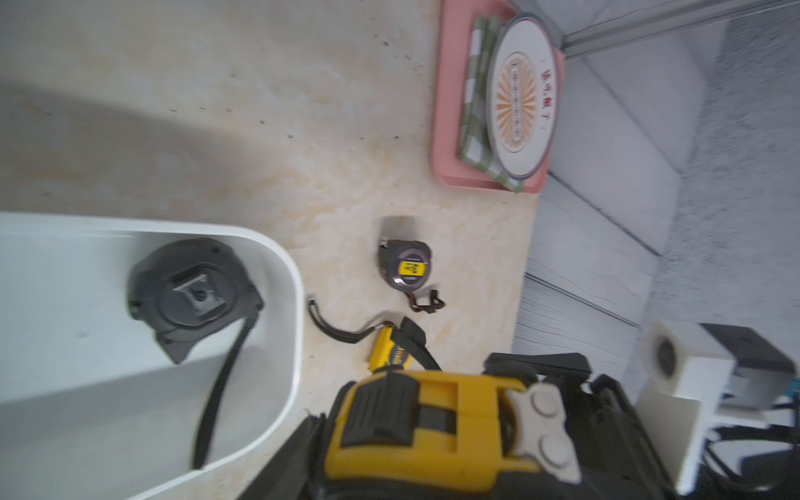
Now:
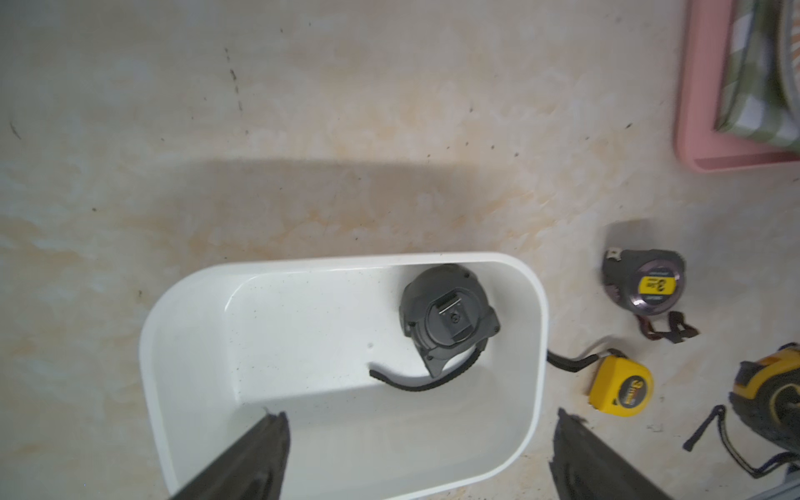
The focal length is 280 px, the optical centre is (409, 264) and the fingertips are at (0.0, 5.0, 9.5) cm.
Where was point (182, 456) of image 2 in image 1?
out of view
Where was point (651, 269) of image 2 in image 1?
[407, 255]
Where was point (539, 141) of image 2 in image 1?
[314, 129]
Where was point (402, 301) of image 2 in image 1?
[130, 278]
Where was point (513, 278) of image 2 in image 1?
[270, 254]
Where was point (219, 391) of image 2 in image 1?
out of view
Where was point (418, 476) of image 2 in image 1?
[156, 473]
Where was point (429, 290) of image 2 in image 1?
[163, 264]
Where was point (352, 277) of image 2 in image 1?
[43, 245]
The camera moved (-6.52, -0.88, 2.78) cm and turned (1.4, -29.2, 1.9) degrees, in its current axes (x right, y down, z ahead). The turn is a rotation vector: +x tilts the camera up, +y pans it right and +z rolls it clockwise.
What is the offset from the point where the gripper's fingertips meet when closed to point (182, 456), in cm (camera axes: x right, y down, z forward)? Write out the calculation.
In image 1: out of view, so can't triangulate
Estimated depth ≈ 16.0 cm
Right of the camera ≈ -13.1 cm
Down from the camera ≈ 10.3 cm
From the fingertips = (right, down, depth) - fingertips = (-13.1, 10.3, 16.0) - (0.0, 5.0, 9.5) = (-13.1, 5.3, 6.5) cm
Between the fingers? no
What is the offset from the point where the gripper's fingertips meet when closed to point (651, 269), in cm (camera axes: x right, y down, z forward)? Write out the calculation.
In image 1: (407, 255)
Lens distortion: small
Without the rotation = (407, 255) rotated by (-1.4, 29.2, -1.9) degrees = (563, 259)
Parallax in x = 563 - 651 = -88 px
Pixels from centre = 563 - 409 = 154 px
Depth = (focal length * move right - pixels from centre * move ahead) / parallax = (280 * (-6.52) - 154 * 2.78) / (-88) = (-1825.6 - 428.12) / (-88) = -2253.72 / (-88) = 25.6 cm
Right of the camera ≈ 22.1 cm
Down from the camera ≈ 0.3 cm
From the fingertips = (right, down, depth) - fingertips = (22.1, 0.3, 25.6) - (0.0, 5.0, 9.5) = (22.1, -4.7, 16.1) cm
Between the fingers? no
